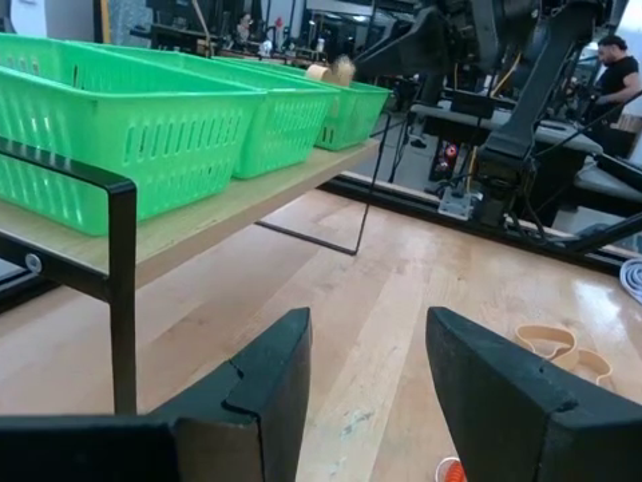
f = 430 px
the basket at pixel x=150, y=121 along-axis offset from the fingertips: 68 millimetres
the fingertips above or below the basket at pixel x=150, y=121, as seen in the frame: Below
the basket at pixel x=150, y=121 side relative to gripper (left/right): Left
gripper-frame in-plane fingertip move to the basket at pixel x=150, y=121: Left: 77 millimetres / up: 44 millimetres
